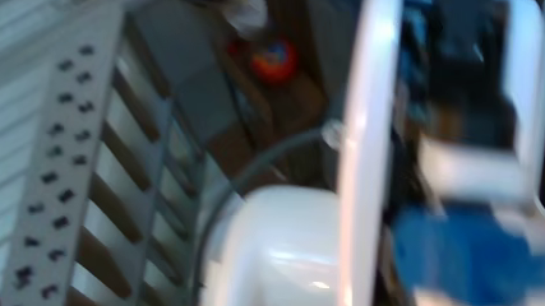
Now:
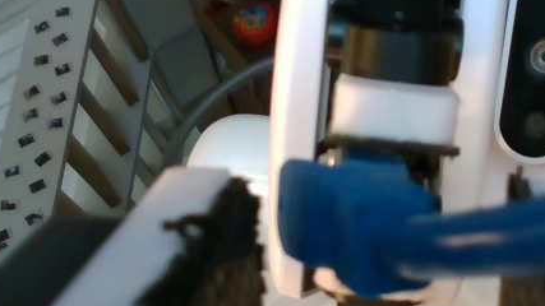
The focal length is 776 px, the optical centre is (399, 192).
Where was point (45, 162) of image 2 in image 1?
[68, 199]
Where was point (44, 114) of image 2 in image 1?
[67, 151]
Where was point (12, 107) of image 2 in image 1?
[36, 145]
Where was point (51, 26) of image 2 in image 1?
[75, 64]
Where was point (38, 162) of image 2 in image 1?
[62, 199]
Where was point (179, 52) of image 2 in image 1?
[199, 89]
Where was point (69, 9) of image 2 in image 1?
[92, 47]
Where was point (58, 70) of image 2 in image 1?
[81, 108]
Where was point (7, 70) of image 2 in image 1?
[31, 108]
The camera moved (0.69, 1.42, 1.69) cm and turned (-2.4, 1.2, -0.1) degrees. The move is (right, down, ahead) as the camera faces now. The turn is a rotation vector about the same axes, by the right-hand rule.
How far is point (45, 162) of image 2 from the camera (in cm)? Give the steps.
In image 1: (68, 199)
Lens distortion: small
With the camera's turn undone = (68, 199) rotated by (2.4, -1.2, 0.1) degrees = (48, 166)
Shift in y = 166 - 162 = 4 px, too small to triangulate
Estimated depth ≈ 391.8 cm
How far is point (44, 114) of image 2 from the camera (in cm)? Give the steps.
In image 1: (67, 151)
Lens distortion: small
With the camera's turn undone = (67, 151) rotated by (2.4, -1.2, 0.1) degrees = (47, 117)
Shift in x = 47 - 44 = 3 px, too small to triangulate
Estimated depth ≈ 400.4 cm
